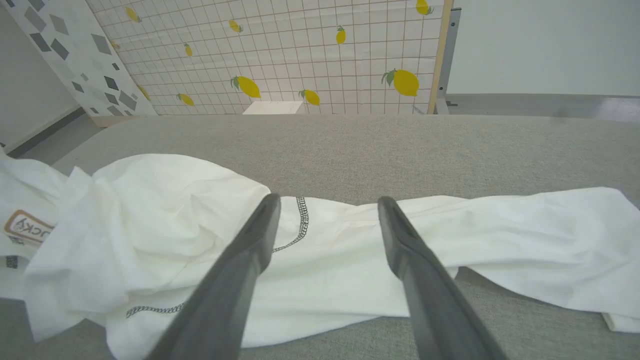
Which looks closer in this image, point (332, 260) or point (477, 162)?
point (332, 260)

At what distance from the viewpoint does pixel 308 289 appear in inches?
7.41

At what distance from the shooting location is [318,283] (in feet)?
0.62

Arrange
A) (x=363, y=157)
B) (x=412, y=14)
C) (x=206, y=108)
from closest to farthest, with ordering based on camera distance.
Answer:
(x=363, y=157) < (x=412, y=14) < (x=206, y=108)

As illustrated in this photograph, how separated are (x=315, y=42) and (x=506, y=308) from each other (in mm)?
837

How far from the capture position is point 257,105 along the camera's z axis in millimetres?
1000

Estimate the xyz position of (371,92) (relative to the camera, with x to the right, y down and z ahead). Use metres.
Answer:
(0.180, -0.301, 0.861)

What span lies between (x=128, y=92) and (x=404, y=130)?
53.78 inches

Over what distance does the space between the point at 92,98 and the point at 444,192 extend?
1716mm

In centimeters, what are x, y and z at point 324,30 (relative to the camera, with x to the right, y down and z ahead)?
(1.3, -46.4, 76.6)

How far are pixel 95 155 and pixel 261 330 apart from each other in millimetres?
469

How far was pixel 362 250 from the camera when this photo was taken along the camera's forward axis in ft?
0.63

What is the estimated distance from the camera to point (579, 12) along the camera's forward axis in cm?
68.1

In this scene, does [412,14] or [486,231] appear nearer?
[486,231]

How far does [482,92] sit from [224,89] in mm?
1017

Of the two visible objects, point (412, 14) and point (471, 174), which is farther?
point (412, 14)

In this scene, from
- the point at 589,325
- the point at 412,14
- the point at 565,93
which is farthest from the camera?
the point at 565,93

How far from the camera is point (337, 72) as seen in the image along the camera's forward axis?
2.776ft

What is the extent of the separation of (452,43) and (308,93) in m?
0.51

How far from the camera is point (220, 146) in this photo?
38.1cm

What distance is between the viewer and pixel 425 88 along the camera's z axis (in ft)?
2.62

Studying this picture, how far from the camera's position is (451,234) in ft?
0.58

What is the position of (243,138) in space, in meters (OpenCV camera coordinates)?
(-0.121, -0.064, 0.390)
